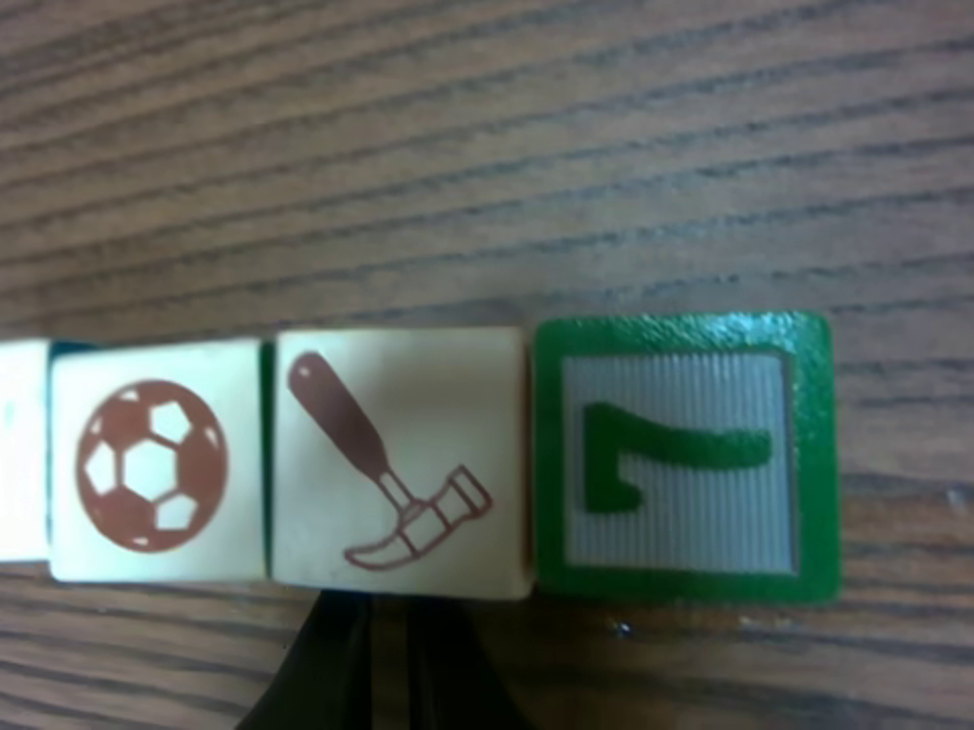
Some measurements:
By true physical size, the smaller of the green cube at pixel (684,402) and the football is the football.
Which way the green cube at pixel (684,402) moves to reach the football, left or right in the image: left.
